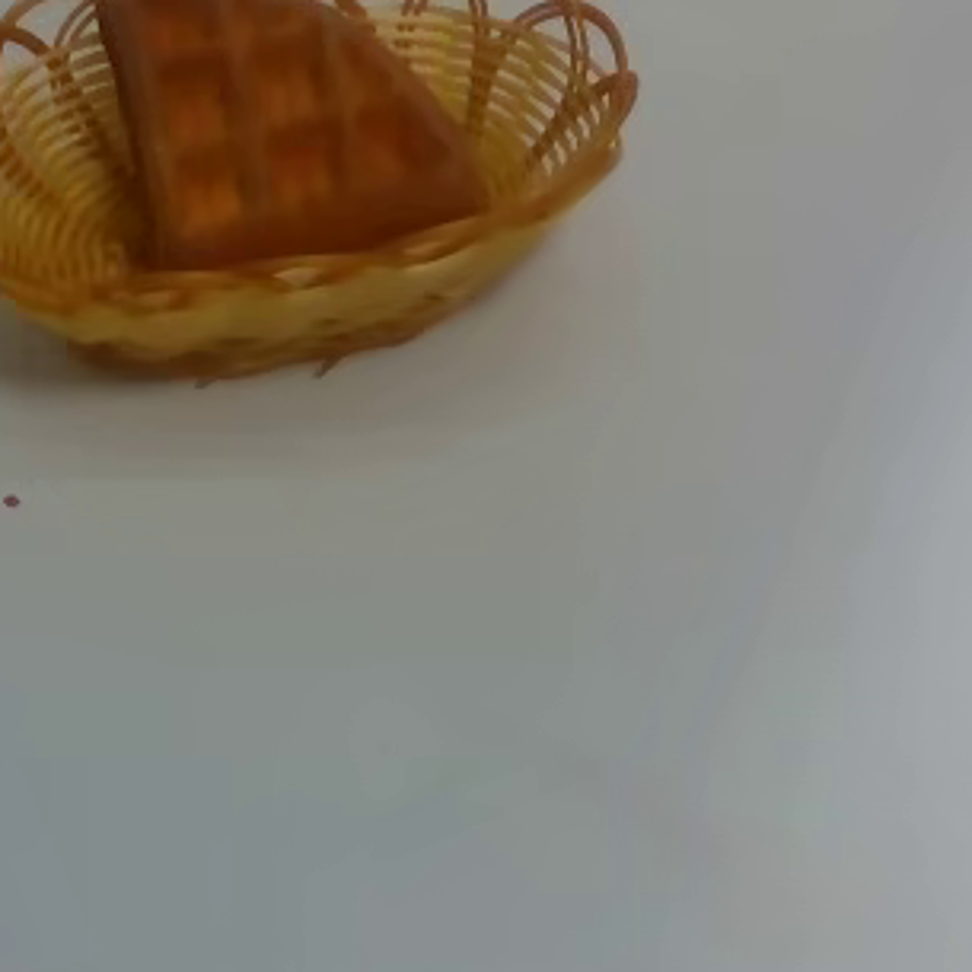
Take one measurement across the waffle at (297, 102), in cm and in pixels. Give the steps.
True size ≈ 6.7 cm
Edges: (132, 136), (416, 78)
Size in pixels = sqrt((416 - 132)^2 + (136 - 78)^2) = 290 px
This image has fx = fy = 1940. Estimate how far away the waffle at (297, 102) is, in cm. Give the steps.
Depth = focal length * true size / size in pixels = 1940 * 6.7 / 290 = 44.8 cm
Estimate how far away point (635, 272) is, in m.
0.503
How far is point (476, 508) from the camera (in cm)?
45.1
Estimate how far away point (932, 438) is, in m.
0.467
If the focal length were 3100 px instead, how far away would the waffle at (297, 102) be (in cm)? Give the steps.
Depth = focal length * true size / size in pixels = 3100 * 6.7 / 290 = 71.6 cm
